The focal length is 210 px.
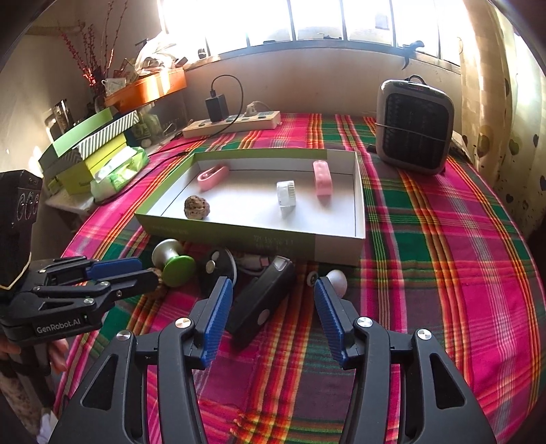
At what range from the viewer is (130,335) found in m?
0.062

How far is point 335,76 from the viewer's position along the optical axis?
0.437m

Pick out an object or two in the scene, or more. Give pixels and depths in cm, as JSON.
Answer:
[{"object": "box", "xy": [239, 232], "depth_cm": 17.6}]

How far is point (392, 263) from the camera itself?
0.163 m

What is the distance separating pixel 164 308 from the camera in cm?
16.1

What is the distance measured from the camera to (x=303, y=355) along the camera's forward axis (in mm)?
124

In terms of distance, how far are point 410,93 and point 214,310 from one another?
1.025 ft

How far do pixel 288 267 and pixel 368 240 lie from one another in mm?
90

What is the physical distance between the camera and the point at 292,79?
479mm

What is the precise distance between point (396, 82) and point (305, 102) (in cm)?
36.5

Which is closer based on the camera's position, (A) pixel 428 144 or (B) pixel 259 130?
(A) pixel 428 144

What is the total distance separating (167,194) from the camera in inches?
10.22

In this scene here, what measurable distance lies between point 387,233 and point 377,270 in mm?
47

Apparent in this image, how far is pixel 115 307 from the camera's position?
163mm

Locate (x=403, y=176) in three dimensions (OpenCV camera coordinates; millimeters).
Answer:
(189, -75, 250)

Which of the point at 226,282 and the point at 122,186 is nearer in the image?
the point at 226,282

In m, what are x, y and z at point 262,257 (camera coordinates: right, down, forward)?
(-0.007, 0.023, 0.168)
